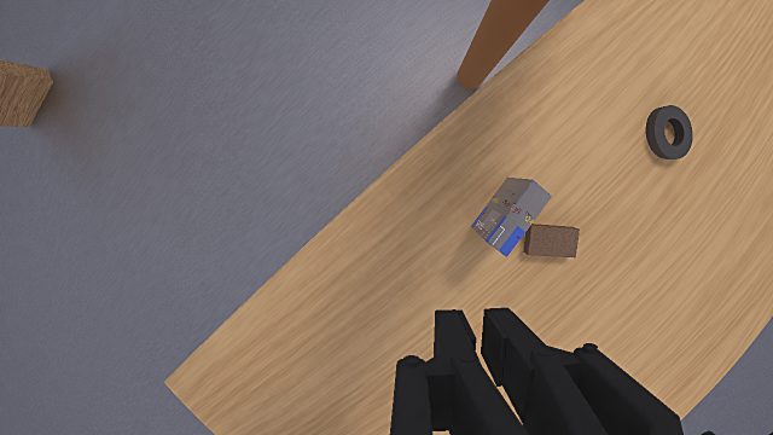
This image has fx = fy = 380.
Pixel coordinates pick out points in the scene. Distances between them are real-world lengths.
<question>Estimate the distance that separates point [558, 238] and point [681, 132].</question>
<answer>207 mm</answer>
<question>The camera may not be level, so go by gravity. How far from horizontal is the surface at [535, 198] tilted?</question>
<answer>0 degrees</answer>
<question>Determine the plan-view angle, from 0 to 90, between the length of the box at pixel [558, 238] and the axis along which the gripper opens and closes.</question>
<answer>4 degrees</answer>
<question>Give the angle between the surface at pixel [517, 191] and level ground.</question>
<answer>89 degrees</answer>
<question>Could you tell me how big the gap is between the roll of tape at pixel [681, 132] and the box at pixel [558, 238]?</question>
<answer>137 mm</answer>
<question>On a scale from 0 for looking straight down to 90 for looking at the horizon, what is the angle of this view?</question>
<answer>8 degrees</answer>
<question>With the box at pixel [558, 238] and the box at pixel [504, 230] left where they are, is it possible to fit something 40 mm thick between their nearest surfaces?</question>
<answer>no</answer>
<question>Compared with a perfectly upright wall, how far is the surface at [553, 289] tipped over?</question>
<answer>90 degrees</answer>
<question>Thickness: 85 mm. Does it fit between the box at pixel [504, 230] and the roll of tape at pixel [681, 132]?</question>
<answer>yes</answer>
